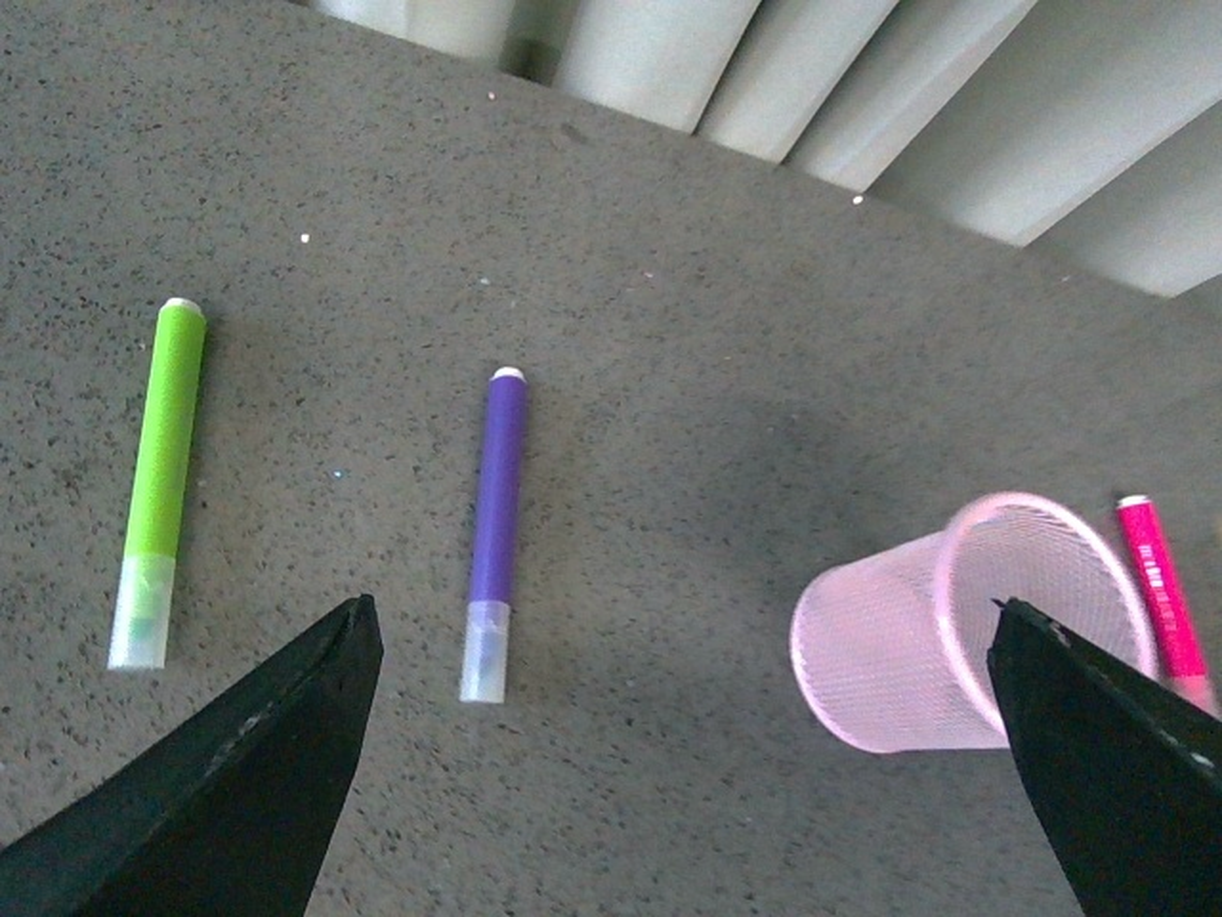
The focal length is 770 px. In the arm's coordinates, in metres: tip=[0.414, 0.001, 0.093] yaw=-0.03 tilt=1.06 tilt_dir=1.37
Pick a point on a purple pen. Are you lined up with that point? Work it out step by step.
Purple pen: at (489, 593)
Spot straight below the gripper: (457, 788)
Offset right in the picture: about 0.002 m
Offset up in the picture: about 0.064 m
Picture right, in the arm's axes = (cos(yaw), sin(yaw)) = (cos(-0.03), sin(-0.03)) = (1.000, -0.030)
Picture up, in the arm's axes = (-sin(yaw), cos(yaw)) = (0.030, 1.000)
Move = offset right * picture right + offset up * picture up = 0.002 * (1.000, -0.030) + 0.064 * (0.030, 1.000) = (0.004, 0.064) m
Target = tip + move = (0.414, 0.001) + (0.004, 0.064) = (0.418, 0.065) m
Length of the move = sqrt(0.004^2 + 0.064^2) = 0.064 m
Lined up (within 0.02 m)? 0.064 >= 0.02, so no
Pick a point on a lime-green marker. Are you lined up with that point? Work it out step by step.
Lime-green marker: at (146, 581)
Spot straight below the gripper: (457, 788)
Offset right in the picture: about -0.108 m
Offset up in the picture: about 0.053 m
Picture right, in the arm's axes = (cos(yaw), sin(yaw)) = (cos(-0.03), sin(-0.03)) = (1.000, -0.030)
Picture up, in the arm's axes = (-sin(yaw), cos(yaw)) = (0.030, 1.000)
Move = offset right * picture right + offset up * picture up = -0.108 * (1.000, -0.030) + 0.053 * (0.030, 1.000) = (-0.106, 0.056) m
Target = tip + move = (0.414, 0.001) + (-0.106, 0.056) = (0.308, 0.057) m
Length of the move = sqrt((-0.106)^2 + 0.056^2) = 0.120 m
Lined up (within 0.02 m)? 0.120 >= 0.02, so no
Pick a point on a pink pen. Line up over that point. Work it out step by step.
Pink pen: at (1138, 516)
Spot straight below the gripper: (457, 788)
Offset right in the picture: about 0.361 m
Offset up in the picture: about 0.157 m
Picture right, in the arm's axes = (cos(yaw), sin(yaw)) = (cos(-0.03), sin(-0.03)) = (1.000, -0.030)
Picture up, in the arm's axes = (-sin(yaw), cos(yaw)) = (0.030, 1.000)
Move = offset right * picture right + offset up * picture up = 0.361 * (1.000, -0.030) + 0.157 * (0.030, 1.000) = (0.366, 0.146) m
Target = tip + move = (0.414, 0.001) + (0.366, 0.146) = (0.780, 0.147) m
Length of the move = sqrt(0.366^2 + 0.146^2) = 0.394 m
Lined up before moving (within 0.02 m)? 0.394 >= 0.02, so no
